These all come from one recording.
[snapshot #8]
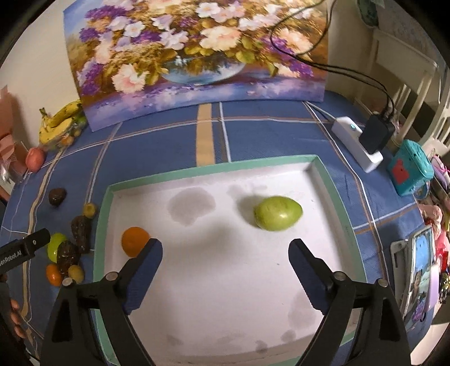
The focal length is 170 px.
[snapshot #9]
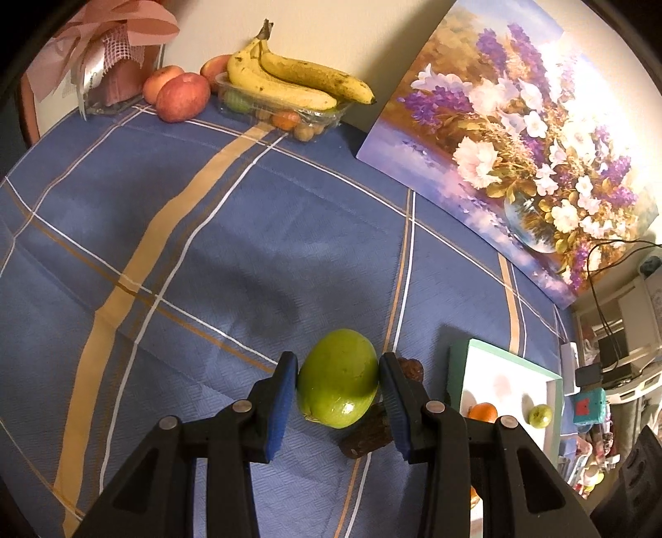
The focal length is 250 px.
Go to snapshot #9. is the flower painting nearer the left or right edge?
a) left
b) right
b
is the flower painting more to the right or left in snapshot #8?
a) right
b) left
b
